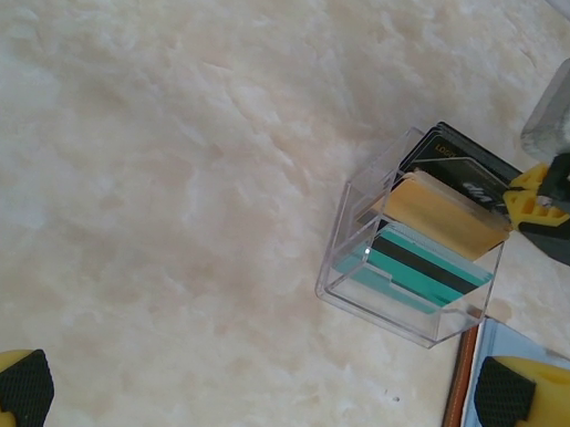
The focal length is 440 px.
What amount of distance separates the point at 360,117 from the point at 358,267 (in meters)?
0.144

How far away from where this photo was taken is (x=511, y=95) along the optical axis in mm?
471

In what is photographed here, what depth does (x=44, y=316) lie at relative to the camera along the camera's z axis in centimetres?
22.4

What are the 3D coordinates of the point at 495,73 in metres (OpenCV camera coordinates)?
(0.221, -0.148, 0.469)

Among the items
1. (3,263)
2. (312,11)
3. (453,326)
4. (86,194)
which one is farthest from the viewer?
(312,11)

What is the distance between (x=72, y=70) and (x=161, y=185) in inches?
3.62

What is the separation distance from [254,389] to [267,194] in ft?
0.422

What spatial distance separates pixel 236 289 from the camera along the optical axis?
27.7cm

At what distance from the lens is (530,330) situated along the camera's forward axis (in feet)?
1.271

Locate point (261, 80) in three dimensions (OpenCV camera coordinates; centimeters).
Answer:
(-1.8, -10.1, 33.1)

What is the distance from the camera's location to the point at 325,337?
0.972 ft

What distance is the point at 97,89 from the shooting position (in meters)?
0.272

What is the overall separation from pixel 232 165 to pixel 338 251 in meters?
0.094

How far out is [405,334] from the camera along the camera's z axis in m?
0.323

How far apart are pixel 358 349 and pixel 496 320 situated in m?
0.137

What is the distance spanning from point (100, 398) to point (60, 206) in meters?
0.109

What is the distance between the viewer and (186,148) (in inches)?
11.35

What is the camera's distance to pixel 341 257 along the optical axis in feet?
0.984

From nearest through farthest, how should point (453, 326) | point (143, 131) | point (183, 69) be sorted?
point (143, 131) → point (183, 69) → point (453, 326)

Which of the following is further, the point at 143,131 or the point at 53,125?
the point at 143,131

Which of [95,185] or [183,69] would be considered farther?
[183,69]

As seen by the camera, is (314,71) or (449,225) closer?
(449,225)

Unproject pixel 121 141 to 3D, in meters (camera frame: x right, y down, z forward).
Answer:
(-0.104, -0.046, 0.270)
